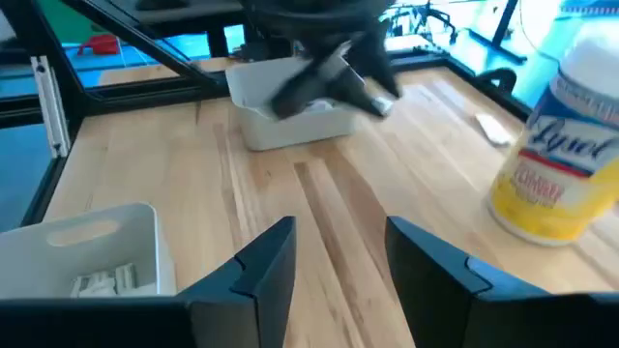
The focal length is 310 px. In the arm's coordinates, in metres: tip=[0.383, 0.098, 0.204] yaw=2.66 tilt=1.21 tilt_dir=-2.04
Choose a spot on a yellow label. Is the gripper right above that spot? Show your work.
Yellow label: pixel (551, 165)
Spot straight below the gripper: below the picture
Error right in the picture ≈ 0.210 m
Error up in the picture ≈ 0.159 m
Picture right, in the arm's axes = (cos(yaw), sin(yaw)) = (cos(2.66), sin(2.66)) = (-0.886, 0.463)
Picture up, in the arm's axes = (-sin(yaw), cos(yaw)) = (-0.463, -0.886)
Move = error right * picture right + error up * picture up = 0.210 * (-0.886, 0.463) + 0.159 * (-0.463, -0.886) = (-0.260, -0.044) m
Goal = tip + move = (0.383, 0.098) + (-0.260, -0.044) = (0.123, 0.054) m
Length of the move = sqrt((-0.260)^2 + (-0.044)^2) = 0.264 m
Lined up (within 0.02 m)? 0.264 >= 0.02, so no
